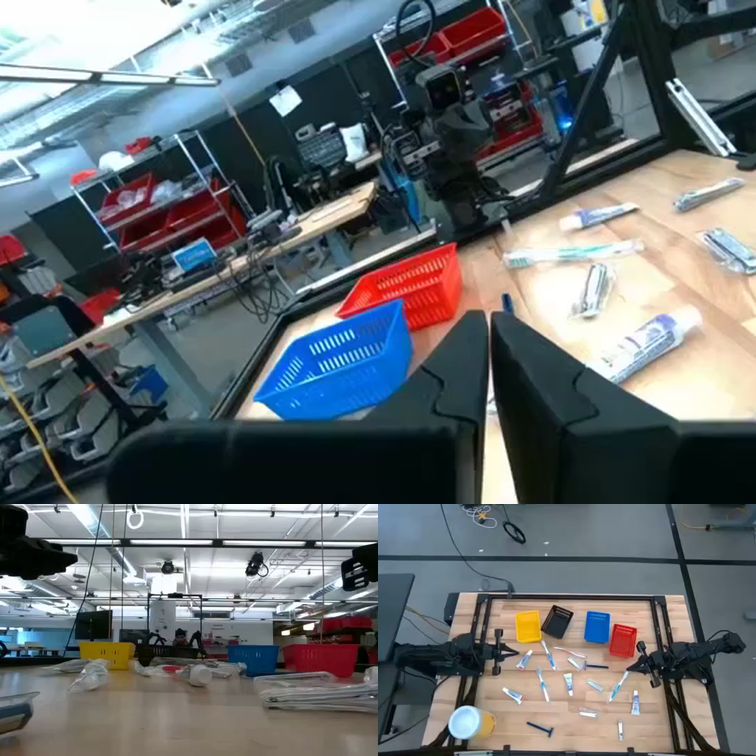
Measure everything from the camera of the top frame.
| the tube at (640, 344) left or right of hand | right |
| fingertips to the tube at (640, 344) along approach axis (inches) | 7.8 |
